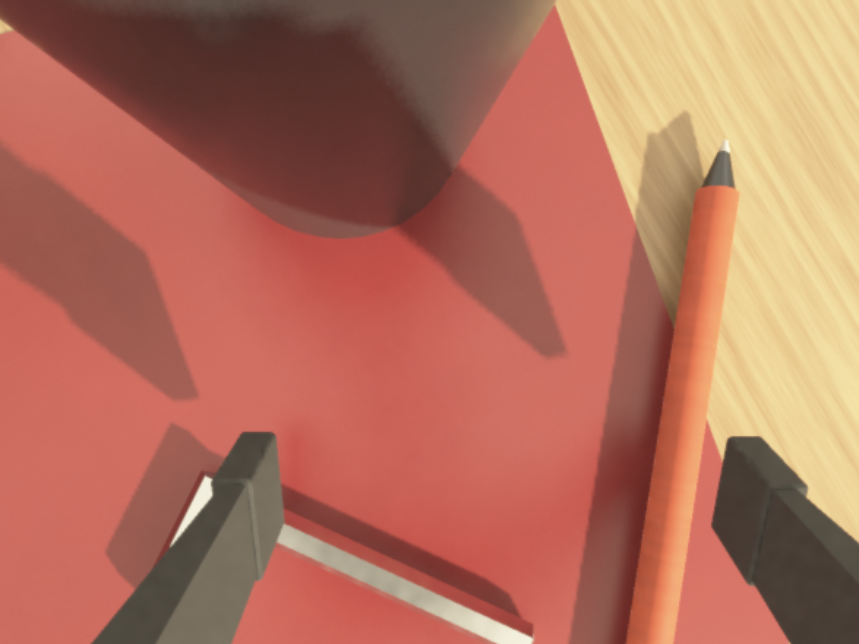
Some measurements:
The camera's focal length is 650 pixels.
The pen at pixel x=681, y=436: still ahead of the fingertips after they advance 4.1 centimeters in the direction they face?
nope
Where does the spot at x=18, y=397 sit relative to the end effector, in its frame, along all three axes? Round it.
left by 10 centimeters / up by 1 centimeter / forward by 2 centimeters
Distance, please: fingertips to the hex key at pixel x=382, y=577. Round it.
about 3 centimeters
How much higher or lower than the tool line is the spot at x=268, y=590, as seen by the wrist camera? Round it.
down by 3 centimeters
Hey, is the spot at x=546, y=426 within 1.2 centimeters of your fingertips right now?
nope
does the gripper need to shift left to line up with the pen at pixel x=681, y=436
nope
